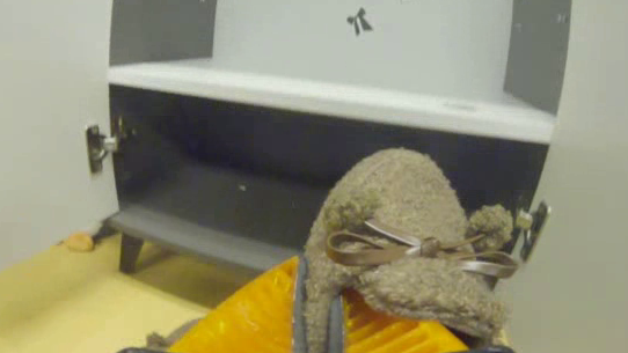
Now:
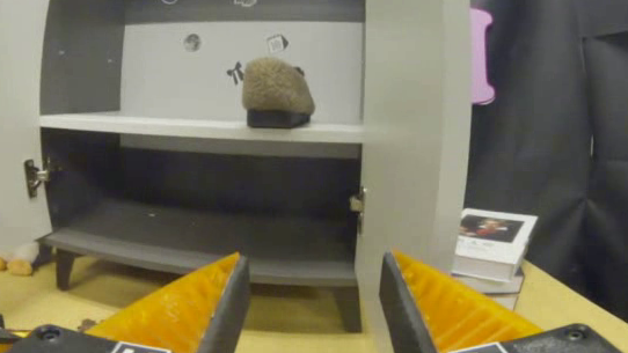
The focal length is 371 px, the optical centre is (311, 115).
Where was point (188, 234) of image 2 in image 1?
[285, 220]
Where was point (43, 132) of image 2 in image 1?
[113, 90]
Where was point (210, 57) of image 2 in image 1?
[326, 0]
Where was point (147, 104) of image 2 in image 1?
[247, 52]
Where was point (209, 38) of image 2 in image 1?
out of view
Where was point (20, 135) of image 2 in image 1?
[82, 95]
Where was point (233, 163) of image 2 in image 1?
[348, 131]
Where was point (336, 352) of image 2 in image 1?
out of view
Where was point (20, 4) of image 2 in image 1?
out of view
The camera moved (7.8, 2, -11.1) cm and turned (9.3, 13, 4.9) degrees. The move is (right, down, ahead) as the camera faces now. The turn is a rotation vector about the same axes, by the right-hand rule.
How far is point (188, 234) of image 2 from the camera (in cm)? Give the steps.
Match in image 1: (285, 220)
Lens distortion: too large to triangulate
Depth by eye ≈ 50.6 cm
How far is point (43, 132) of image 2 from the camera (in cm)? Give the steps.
Match in image 1: (113, 90)
Lens distortion: too large to triangulate
Depth by eye ≈ 44.3 cm
